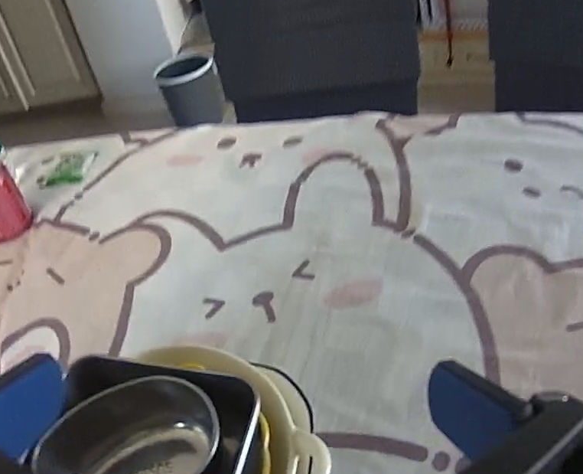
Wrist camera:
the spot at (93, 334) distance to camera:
505 millimeters
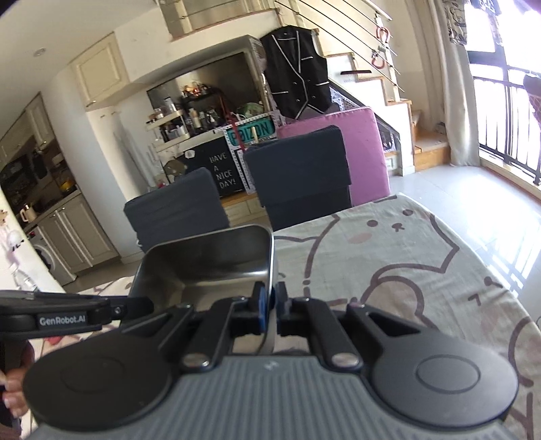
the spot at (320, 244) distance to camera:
502 millimeters
